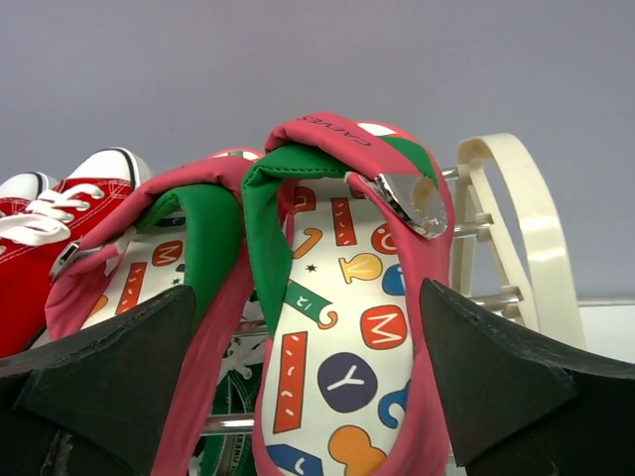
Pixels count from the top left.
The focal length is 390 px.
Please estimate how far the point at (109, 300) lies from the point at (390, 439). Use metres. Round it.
0.18 m
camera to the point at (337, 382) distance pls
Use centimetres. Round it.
16 cm
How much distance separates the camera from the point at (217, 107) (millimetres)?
408 mm
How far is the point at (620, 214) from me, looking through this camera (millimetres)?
445 mm
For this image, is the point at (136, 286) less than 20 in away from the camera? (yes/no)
Yes
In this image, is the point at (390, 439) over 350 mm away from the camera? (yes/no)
No
